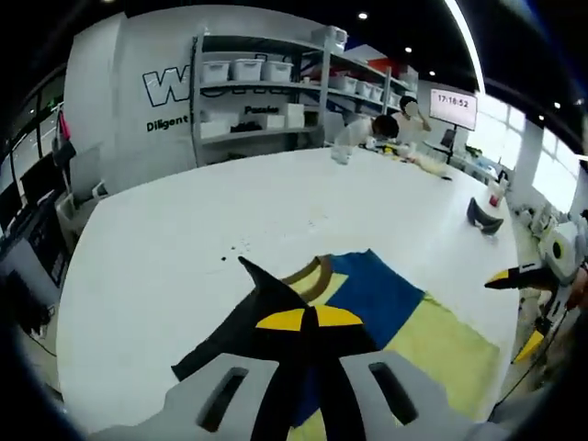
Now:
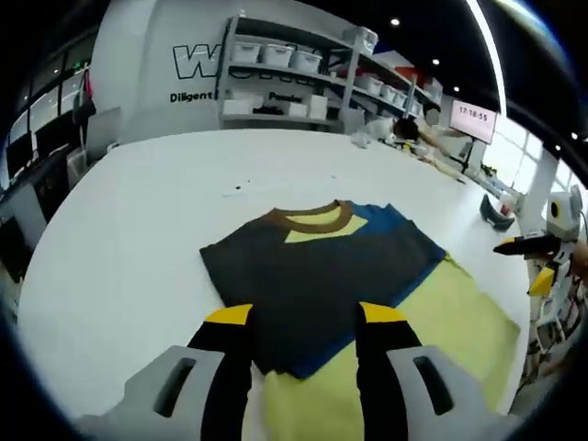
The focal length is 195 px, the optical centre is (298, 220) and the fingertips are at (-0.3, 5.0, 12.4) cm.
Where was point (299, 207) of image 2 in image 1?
[284, 274]
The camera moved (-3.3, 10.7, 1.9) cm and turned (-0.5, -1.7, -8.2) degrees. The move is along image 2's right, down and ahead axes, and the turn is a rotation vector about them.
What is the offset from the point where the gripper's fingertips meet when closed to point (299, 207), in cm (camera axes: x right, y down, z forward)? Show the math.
In image 1: (284, 274)
Lens distortion: small
With the camera's turn undone = (284, 274) rotated by (0.5, 1.7, 8.2) degrees = (282, 270)
Shift in y = 270 - 207 = 63 px
Pixels from centre = 270 - 220 = 50 px
Depth = (focal length · move down - pixels from centre · move ahead) / shift = (195 · 10.7 - 50 · 1.9) / 63 = (2086.5 - 95) / 63 = 1991.5 / 63 = 31.6 cm
Right of the camera = (x - centre x) · depth / focal length = (299 - 298) · 31.6 / 195 = 0.2 cm
Down from the camera = (y - centre y) · depth / focal length = (207 - 220) · 31.6 / 195 = -2.1 cm
Offset = (right, down, depth) - fingertips = (0.2, -2.1, 31.6) - (-0.3, 5.0, 12.4) = (0.5, -7.1, 19.2) cm
Would closing now pinch that exact spot? no
